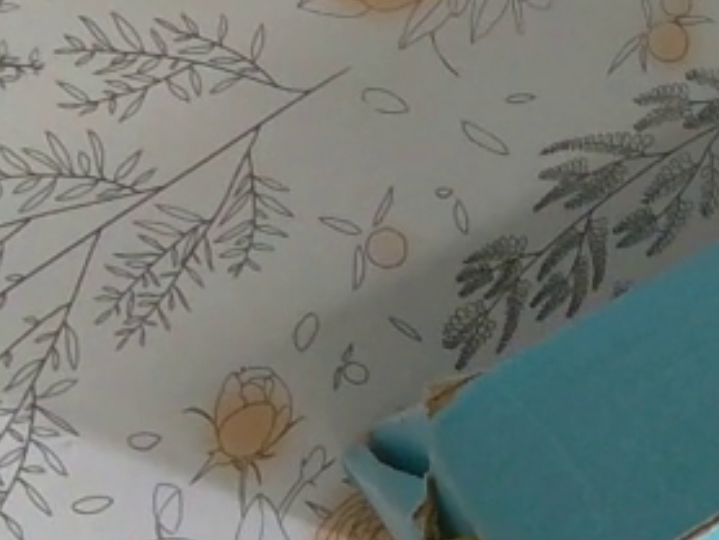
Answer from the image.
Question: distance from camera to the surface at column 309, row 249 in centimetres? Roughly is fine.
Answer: In this image, the depth of the surface at column 309, row 249 is roughly 23 cm.

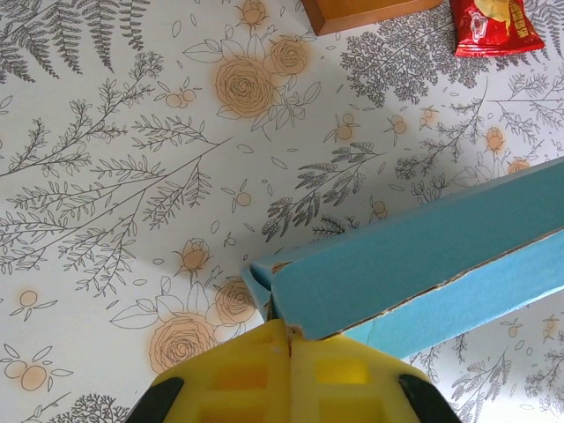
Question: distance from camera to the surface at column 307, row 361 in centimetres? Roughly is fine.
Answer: In this image, the depth of the surface at column 307, row 361 is roughly 7 cm.

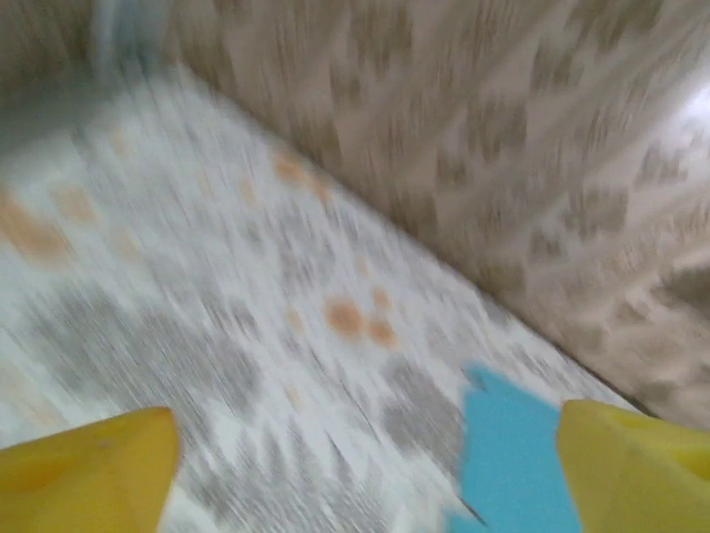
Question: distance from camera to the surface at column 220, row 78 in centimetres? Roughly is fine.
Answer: In this image, the depth of the surface at column 220, row 78 is roughly 48 cm.

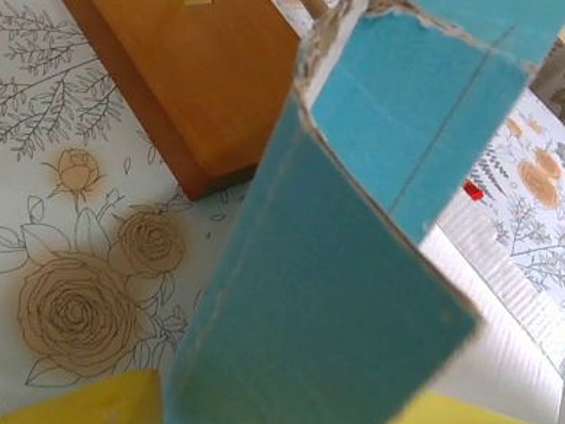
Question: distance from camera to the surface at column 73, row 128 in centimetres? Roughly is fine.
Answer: In this image, the depth of the surface at column 73, row 128 is roughly 22 cm.

